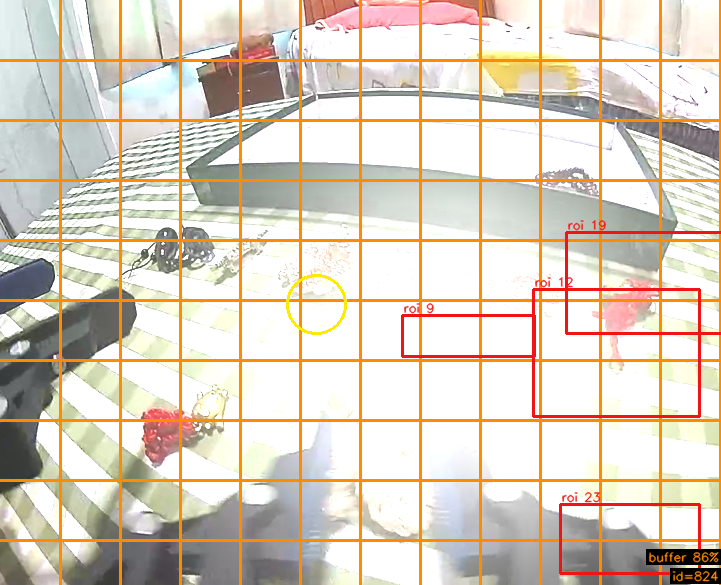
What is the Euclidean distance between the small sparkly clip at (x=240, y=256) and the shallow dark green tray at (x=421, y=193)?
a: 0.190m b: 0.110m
b: 0.110m
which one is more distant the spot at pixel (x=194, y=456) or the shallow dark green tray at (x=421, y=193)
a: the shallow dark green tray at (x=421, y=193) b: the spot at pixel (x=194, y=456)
a: the shallow dark green tray at (x=421, y=193)
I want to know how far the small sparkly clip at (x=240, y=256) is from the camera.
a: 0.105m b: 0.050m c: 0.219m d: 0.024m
c: 0.219m
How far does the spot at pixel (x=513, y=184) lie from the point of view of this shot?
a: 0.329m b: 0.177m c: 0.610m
b: 0.177m
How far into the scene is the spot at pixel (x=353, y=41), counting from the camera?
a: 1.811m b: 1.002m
b: 1.002m
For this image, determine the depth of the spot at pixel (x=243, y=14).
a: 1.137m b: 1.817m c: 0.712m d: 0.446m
b: 1.817m
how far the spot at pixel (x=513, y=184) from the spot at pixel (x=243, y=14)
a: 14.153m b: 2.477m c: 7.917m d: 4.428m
b: 2.477m
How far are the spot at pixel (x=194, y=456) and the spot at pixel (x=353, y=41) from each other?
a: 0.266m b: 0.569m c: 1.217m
c: 1.217m
